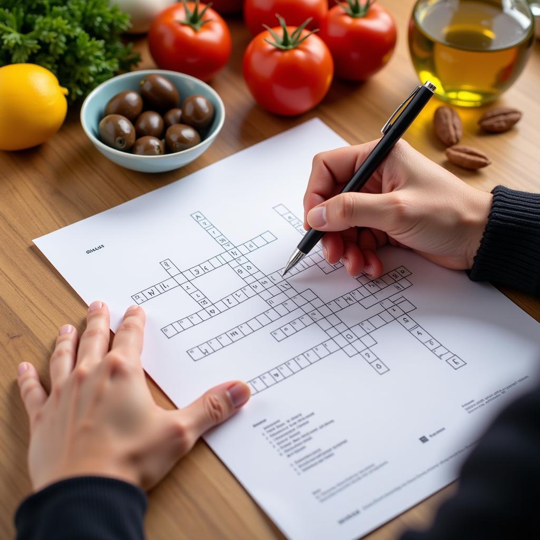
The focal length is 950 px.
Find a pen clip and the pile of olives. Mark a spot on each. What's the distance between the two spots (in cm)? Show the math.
Pen clip: at (398, 110), depth ≈ 60.5 cm
Pile of olives: at (152, 121), depth ≈ 65.8 cm
Difference across the image ≈ 16.3 cm
Depth difference = 65.8 - 60.5 = 5.3 cm
Straight-line distance = √(difference across the image² + depth difference²) = √(16.3² + 5.3²) = 17.1 cm
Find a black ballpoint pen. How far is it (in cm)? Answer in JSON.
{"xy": [372, 160], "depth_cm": 61.2}
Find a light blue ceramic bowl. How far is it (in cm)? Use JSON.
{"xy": [132, 83], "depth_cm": 68.9}
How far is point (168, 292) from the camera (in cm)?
59.9
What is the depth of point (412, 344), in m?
0.579
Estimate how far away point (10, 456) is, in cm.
53.1
